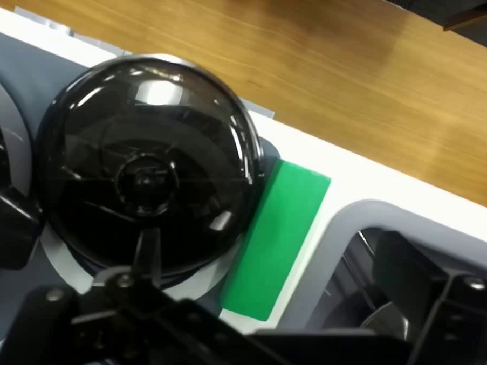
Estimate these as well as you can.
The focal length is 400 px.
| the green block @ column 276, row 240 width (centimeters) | 2.9 |
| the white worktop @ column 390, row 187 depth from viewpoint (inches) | 8.8 |
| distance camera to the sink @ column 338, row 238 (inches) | 9.0 |
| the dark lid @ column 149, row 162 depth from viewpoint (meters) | 0.203 |
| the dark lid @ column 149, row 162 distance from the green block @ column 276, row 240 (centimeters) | 8.0 |
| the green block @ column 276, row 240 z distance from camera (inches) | 8.4 |
